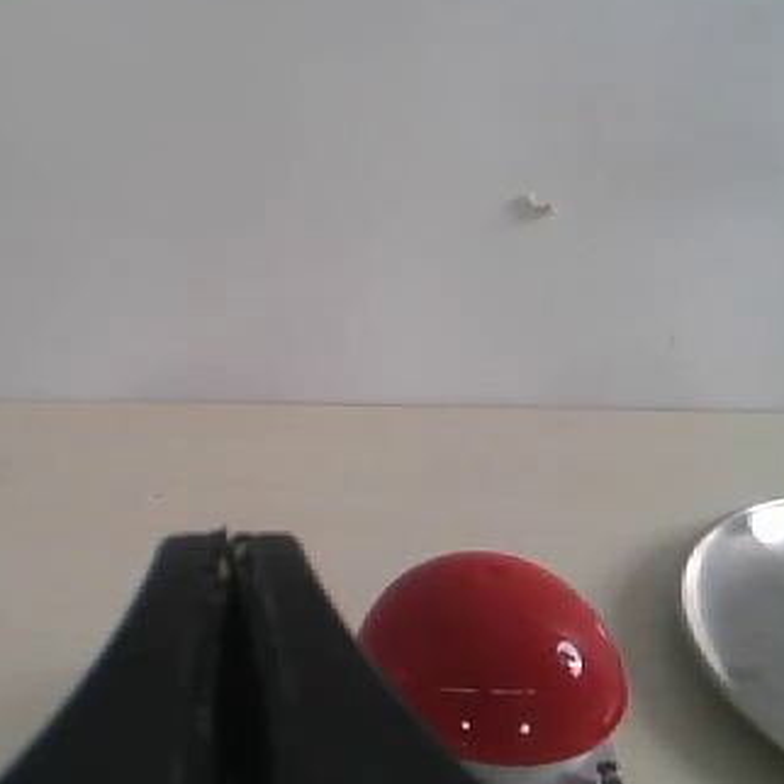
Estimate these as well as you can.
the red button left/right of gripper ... right
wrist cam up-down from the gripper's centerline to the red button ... 175 millimetres down
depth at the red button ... 398 millimetres
